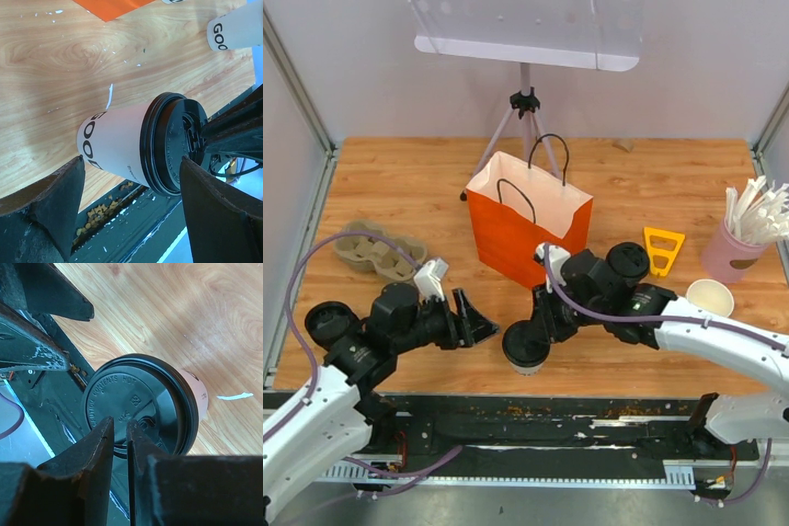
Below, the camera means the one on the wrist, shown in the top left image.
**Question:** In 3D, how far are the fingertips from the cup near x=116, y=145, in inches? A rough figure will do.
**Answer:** 2

